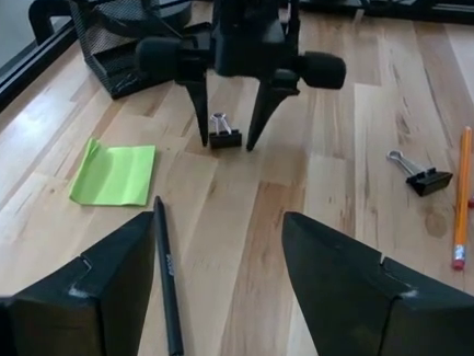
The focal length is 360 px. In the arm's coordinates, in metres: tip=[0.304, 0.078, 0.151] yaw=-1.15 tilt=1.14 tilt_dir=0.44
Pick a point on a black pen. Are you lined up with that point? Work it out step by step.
Black pen: pixel (175, 346)
Going straight down, the gripper lands: below the picture
Offset right in the picture ≈ -0.030 m
Offset up in the picture ≈ 0.021 m
Picture right, in the arm's axes = (cos(yaw), sin(yaw)) = (cos(-1.15), sin(-1.15)) = (0.408, -0.913)
Picture up, in the arm's axes = (-sin(yaw), cos(yaw)) = (0.913, 0.408)
Move = offset right × picture right + offset up × picture up = -0.030 × (0.408, -0.913) + 0.021 × (0.913, 0.408) = (0.007, 0.036) m
Target = tip + move = (0.304, 0.078) + (0.007, 0.036) = (0.311, 0.114) m
Distance to move = √(0.007² + 0.036²) = 0.037 m
Lined up (within 0.02 m)? 0.037 ≥ 0.02, so no
